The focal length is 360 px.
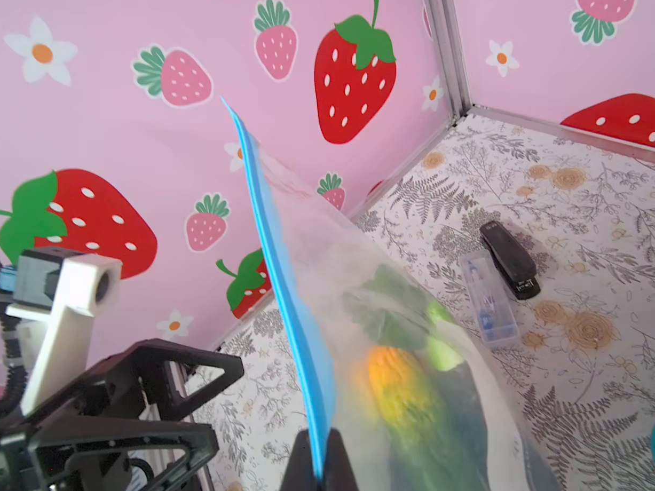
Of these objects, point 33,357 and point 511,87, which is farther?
point 511,87

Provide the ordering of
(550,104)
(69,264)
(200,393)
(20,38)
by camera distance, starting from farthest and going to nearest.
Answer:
1. (550,104)
2. (20,38)
3. (200,393)
4. (69,264)

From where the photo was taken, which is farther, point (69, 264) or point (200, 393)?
point (200, 393)

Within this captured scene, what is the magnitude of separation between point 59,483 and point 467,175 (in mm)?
613

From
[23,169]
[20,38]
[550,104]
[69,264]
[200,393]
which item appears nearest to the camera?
[69,264]

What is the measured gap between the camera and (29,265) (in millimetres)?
207

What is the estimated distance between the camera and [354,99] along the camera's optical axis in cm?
63.3

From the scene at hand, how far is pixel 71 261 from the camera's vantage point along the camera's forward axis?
0.211m

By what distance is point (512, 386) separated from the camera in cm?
40.2

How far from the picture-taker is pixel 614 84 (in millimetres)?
500

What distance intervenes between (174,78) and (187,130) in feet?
0.213

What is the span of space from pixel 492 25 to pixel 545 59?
0.099 metres

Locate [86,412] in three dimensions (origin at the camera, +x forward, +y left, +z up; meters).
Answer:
(0.221, 0.150, -0.098)

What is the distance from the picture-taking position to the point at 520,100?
63.7 centimetres

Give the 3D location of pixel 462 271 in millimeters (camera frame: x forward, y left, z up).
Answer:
(508, -188, -34)

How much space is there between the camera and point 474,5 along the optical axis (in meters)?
0.589

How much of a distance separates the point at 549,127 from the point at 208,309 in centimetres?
65.1

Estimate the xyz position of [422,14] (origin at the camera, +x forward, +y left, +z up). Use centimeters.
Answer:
(63.2, -16.5, 37.7)

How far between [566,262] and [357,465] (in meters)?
0.441

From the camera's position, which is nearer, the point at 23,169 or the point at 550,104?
the point at 23,169

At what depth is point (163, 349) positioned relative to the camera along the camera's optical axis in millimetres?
277

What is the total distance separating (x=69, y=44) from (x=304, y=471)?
51.7 cm

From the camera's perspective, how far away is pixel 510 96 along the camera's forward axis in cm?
64.8
